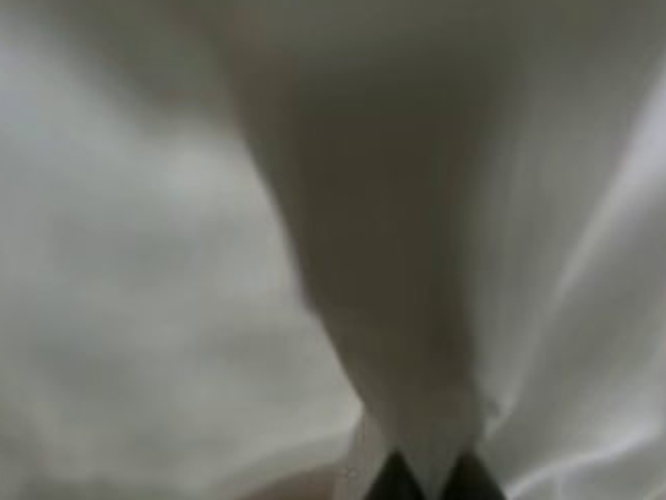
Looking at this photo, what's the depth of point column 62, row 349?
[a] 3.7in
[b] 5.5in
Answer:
[b]
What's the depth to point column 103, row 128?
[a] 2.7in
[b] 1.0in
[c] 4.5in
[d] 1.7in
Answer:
[c]
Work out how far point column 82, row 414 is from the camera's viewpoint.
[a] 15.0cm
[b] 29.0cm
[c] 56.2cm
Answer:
[a]
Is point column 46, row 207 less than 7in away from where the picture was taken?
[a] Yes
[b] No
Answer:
[a]
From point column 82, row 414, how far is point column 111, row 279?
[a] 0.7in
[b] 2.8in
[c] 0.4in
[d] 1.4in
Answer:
[d]
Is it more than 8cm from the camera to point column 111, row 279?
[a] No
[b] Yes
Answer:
[b]
